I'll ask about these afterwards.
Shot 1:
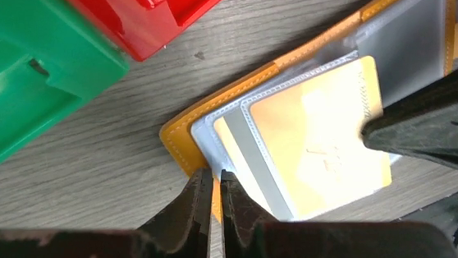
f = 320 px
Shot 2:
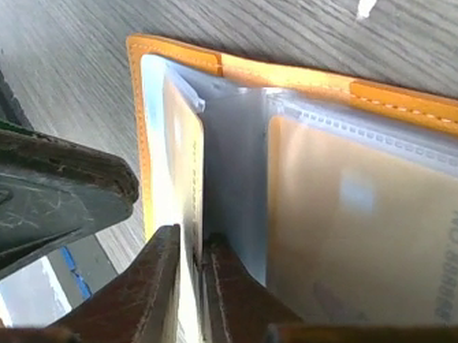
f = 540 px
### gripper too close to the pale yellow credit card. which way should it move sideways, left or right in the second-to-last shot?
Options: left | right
left

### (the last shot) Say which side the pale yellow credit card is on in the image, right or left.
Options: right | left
right

